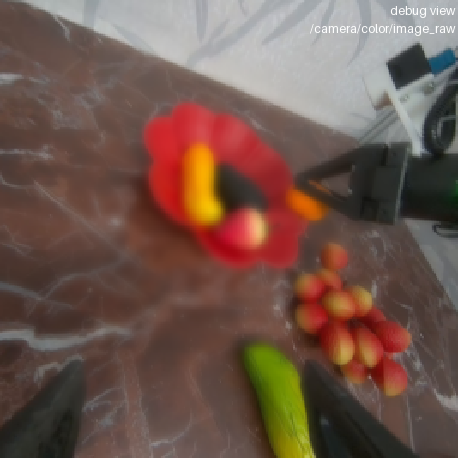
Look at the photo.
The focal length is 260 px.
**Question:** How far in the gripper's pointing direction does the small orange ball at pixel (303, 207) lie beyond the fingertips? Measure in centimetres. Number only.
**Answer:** 21.5

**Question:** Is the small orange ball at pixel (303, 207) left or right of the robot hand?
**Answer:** right

